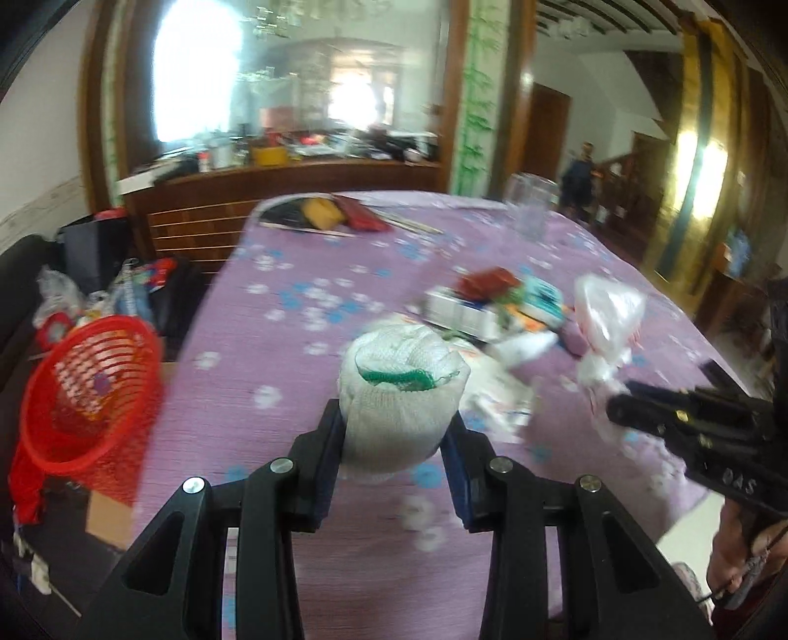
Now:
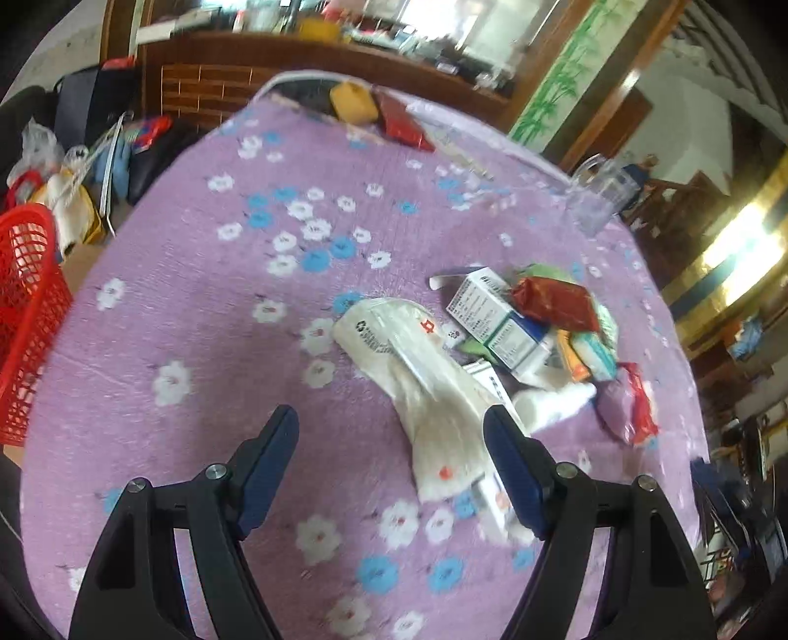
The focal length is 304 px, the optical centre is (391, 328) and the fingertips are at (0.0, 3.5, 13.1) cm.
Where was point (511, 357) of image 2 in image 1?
[474, 328]
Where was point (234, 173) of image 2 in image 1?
[261, 281]
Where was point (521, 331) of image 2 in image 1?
[474, 311]
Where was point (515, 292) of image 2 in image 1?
[460, 290]
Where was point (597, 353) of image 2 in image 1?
[543, 309]
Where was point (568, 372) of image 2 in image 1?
[522, 326]
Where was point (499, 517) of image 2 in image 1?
[501, 419]
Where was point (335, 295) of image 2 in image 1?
[354, 331]
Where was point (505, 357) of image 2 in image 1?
[469, 330]
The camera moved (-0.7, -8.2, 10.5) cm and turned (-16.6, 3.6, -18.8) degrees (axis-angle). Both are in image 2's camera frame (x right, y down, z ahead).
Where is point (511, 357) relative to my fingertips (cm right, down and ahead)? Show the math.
In image 1: (474, 328)
Lens distortion: small
With the camera's turn undone = (474, 328) rotated by (16.6, -3.6, 18.8) degrees = (466, 264)
Parallax in y = 264 − 357 = -93 px
Pixels from centre = 264 − 328 = -64 px
Depth = (focal length × move down − pixels from centre × move ahead) / parallax = (304 × (-8.2) − (-64) × 10.5) / (-93) = (-2492.8 − (-672)) / (-93) = -1820.8 / (-93) = 19.6 cm
Right of the camera ≈ 8.2 cm
Down from the camera ≈ 2.0 cm
From the fingertips = (right, down, depth) − fingertips = (8.2, 2.0, 19.6) − (0.0, 3.5, 13.1) = (8.2, -1.5, 6.5) cm
Would the fingertips close on that exact spot? no
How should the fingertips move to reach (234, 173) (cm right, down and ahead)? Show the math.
In image 1: (261, 281)
Lens distortion: too large to triangulate
Depth ≈ 22.7 cm
Right of the camera ≈ -14.6 cm
Down from the camera ≈ -14.4 cm
From the fingertips = (right, down, depth) − fingertips = (-14.6, -14.4, 22.7) − (0.0, 3.5, 13.1) = (-14.6, -17.9, 9.6) cm
Would the fingertips close on that exact spot? no
